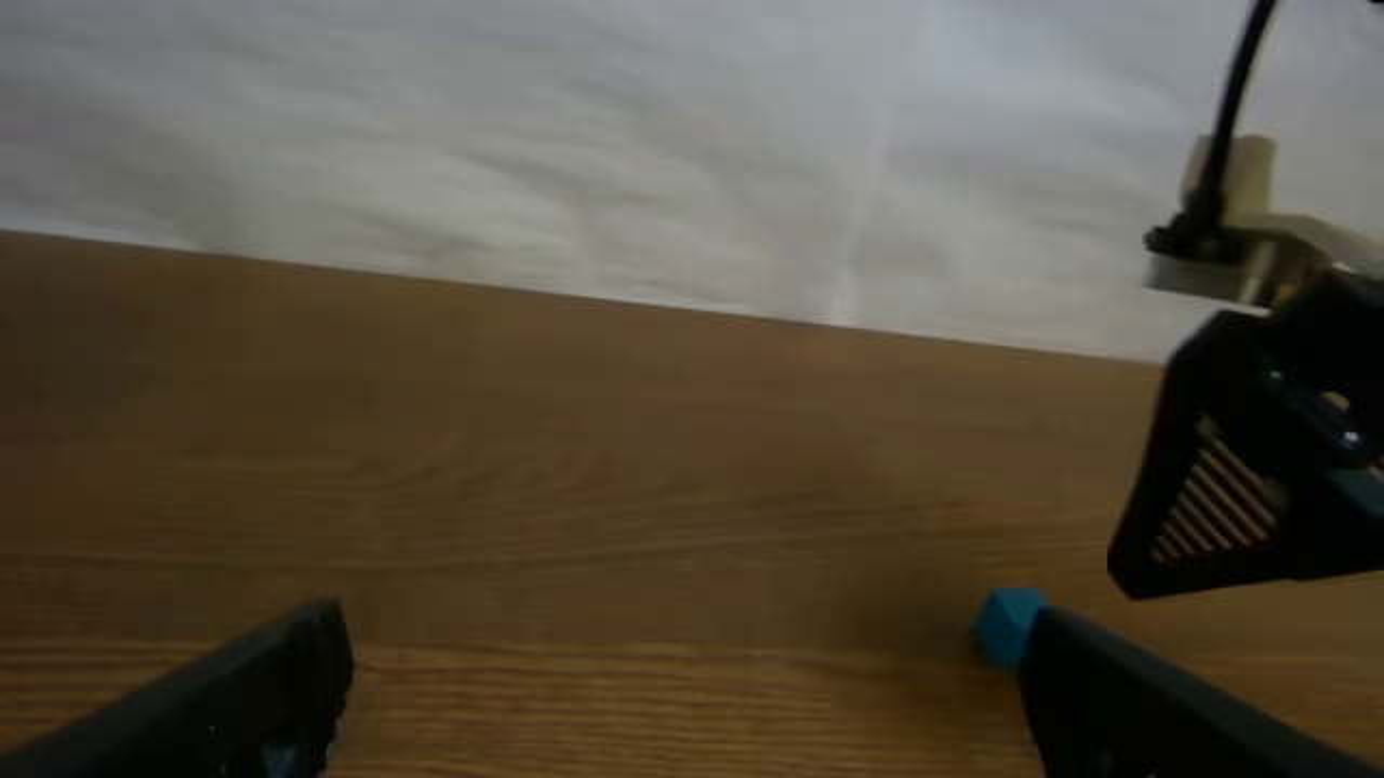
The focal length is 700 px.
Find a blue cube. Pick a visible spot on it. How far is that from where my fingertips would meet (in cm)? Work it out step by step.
Where the fingertips would meet: pixel (678, 649), depth ~ 9.6 cm
Blue cube: pixel (1006, 627), depth ~ 34.0 cm
Ahead = object depth - fingertip depth = 34.0 - 9.6 = 24.4 cm
Right of the fingertips ~ 16.1 cm
Down from the fingertips ~ 8.0 cm
Distance = sqrt(ahead**2 + right**2 + down**2) = sqrt(24.4**2 + 16.1**2 + 8.0**2) = 30.3 cm
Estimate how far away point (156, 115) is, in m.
0.52
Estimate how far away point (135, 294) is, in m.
0.50
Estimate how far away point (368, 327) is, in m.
0.52
